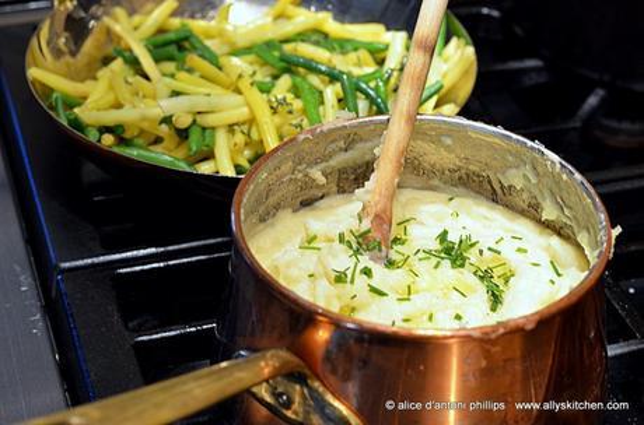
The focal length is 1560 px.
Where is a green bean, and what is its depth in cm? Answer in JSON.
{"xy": [338, 77], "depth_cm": 104.9}
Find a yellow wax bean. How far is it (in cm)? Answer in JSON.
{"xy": [119, 116], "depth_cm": 99.6}
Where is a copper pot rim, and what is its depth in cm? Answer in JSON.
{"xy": [424, 333], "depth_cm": 67.5}
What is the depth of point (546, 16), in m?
1.119
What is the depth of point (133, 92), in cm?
104.7
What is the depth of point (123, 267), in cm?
91.1
